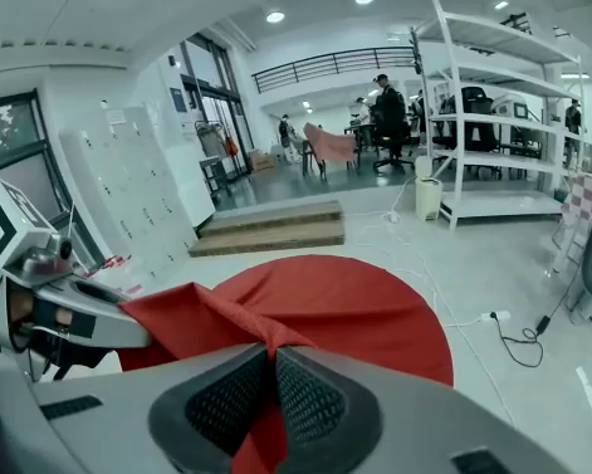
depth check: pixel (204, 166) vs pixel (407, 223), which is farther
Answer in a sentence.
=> Looking at pixel (204, 166) and pixel (407, 223), the one further back is pixel (204, 166).
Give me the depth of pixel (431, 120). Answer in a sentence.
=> The z-distance from the camera to pixel (431, 120) is 5.1ft.
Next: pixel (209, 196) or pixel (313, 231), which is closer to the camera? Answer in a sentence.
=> Pixel (209, 196) and pixel (313, 231) differ in depth, and the closer of them is pixel (313, 231).
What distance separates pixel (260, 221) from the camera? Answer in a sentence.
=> The distance between the lens and pixel (260, 221) is 6.8ft.
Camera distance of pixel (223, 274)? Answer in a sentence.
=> From where the picture was taken, pixel (223, 274) is about 5.3ft away.
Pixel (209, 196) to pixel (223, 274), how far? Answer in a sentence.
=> The estimated distance from pixel (223, 274) to pixel (209, 196) is 4.4ft.
